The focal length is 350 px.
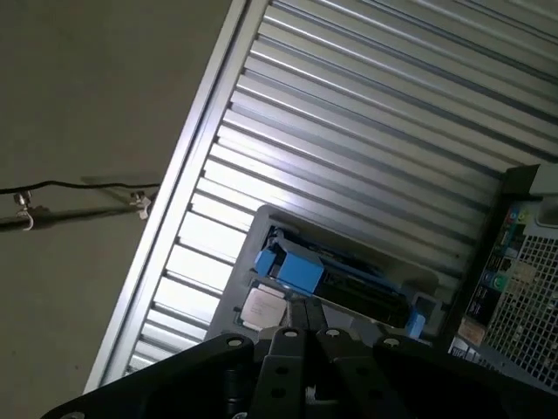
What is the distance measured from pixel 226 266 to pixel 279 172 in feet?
0.392

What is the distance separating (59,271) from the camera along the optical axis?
1.163m

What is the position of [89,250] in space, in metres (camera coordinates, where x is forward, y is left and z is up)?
(1.155, 0.643, -0.123)

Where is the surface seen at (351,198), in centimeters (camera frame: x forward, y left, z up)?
(38.0, -7.9, 1.7)

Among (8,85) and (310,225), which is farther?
(8,85)

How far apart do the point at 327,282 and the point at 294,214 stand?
157 millimetres

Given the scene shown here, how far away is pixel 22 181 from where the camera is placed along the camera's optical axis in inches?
45.15

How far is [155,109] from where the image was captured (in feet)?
3.739

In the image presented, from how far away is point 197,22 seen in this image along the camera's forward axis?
1127 millimetres

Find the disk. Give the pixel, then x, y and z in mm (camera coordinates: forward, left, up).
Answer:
(344, 279), at (230, -43, -44)

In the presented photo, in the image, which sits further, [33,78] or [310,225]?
[33,78]

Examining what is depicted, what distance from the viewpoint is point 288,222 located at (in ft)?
1.234

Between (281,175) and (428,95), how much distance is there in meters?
0.183

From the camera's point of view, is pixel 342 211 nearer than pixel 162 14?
Yes

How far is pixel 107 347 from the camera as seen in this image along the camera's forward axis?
0.384 meters

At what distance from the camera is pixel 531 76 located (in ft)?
1.220

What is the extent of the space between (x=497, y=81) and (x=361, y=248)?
23.5cm

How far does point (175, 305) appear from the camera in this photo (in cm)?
38.5
